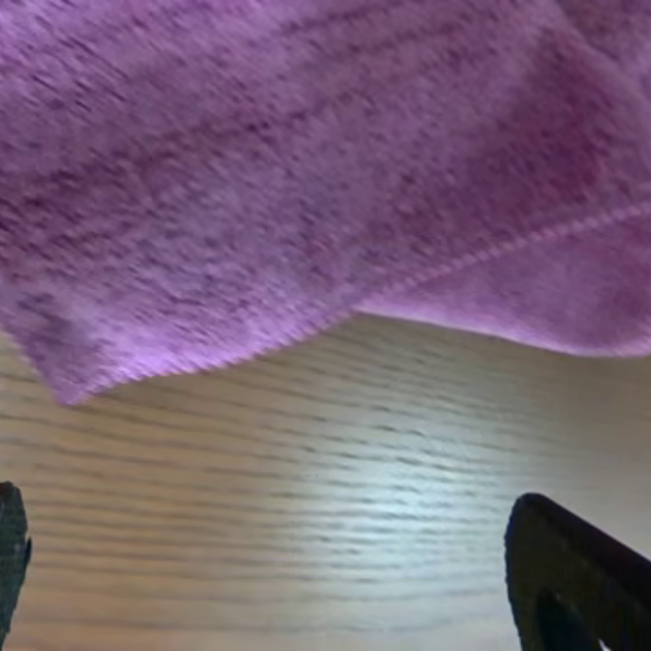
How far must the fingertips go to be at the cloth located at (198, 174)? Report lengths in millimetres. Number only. 68
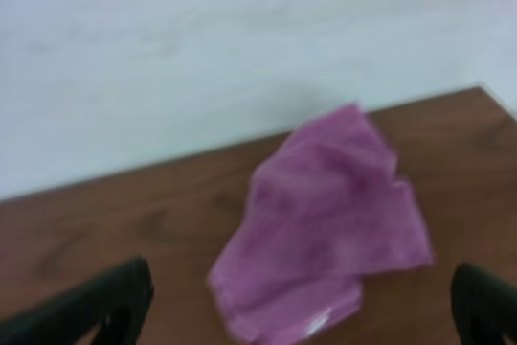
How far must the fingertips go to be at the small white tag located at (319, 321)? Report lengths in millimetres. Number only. 180
